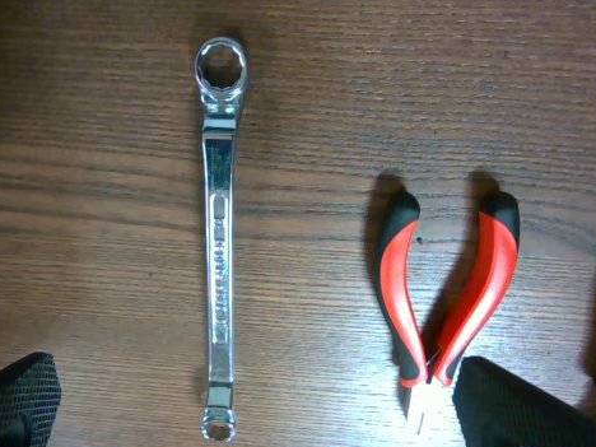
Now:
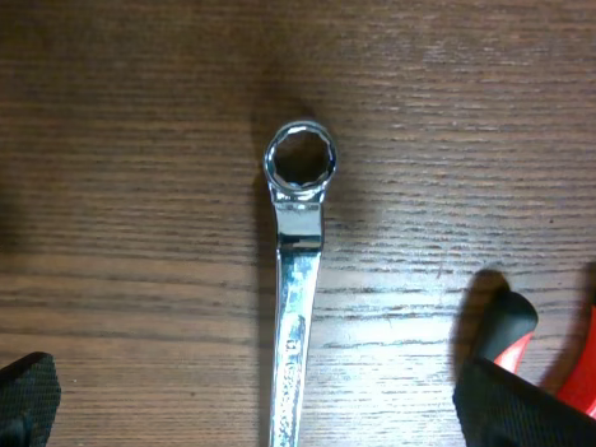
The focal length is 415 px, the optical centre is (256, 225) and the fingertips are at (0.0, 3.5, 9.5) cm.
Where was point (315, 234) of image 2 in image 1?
[231, 129]
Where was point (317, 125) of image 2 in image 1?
[232, 41]
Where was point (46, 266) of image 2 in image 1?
[42, 157]
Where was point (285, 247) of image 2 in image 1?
[208, 135]
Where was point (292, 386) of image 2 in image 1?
[223, 267]
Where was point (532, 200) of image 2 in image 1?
[417, 114]
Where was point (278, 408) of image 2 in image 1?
[213, 287]
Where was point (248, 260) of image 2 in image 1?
[191, 156]
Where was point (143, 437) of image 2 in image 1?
[112, 311]
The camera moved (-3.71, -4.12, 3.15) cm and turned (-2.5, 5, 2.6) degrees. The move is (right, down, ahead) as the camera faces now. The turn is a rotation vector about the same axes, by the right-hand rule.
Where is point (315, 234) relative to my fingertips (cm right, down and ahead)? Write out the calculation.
Match in image 1: (231, 129)
Lens distortion: small
Corrected for the turn = (231, 129) rotated by (2.5, -5, -2.6) degrees = (189, 111)
Disparity in x = 189 - 315 = -126 px
Pixels from centre = 189 - 256 = -67 px
Depth = (focal length × move right - pixels from centre × move ahead) / disparity = (415 × (-3.71) - (-67) × 3.15) / (-126) = (-1539.65 - (-211.05)) / (-126) = -1328.6 / (-126) = 10.5 cm
Right of the camera = (x - centre x) × depth / focal length = (315 - 256) × 10.5 / 415 = 1.5 cm
Down from the camera = (y - centre y) × depth / focal length = (234 - 225) × 10.5 / 415 = 0.2 cm
Offset = (right, down, depth) - fingertips = (1.5, 0.2, 10.5) - (0.0, 3.5, 9.5) = (1.5, -3.3, 1.0) cm
If I closed now, would that point be between the fingertips? no
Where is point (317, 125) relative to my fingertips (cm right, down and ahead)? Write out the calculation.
Match in image 1: (232, 41)
Lens distortion: small
Corrected for the turn = (232, 41) rotated by (2.5, -5, -2.6) degrees = (185, 19)
Disparity in x = 185 - 317 = -132 px
Pixels from centre = 185 - 256 = -71 px
Depth = (focal length × move right - pixels from centre × move ahead) / disparity = (415 × (-3.71) - (-71) × 3.15) / (-132) = (-1539.65 - (-223.65)) / (-132) = -1316 / (-132) = 10.0 cm
Right of the camera = (x - centre x) × depth / focal length = (317 - 256) × 10.0 / 415 = 1.5 cm
Down from the camera = (y - centre y) × depth / focal length = (125 - 225) × 10.0 / 415 = -2.4 cm
Offset = (right, down, depth) - fingertips = (1.5, -2.4, 10.0) - (0.0, 3.5, 9.5) = (1.5, -5.9, 0.5) cm
If I closed now, would that point be between the fingertips? no
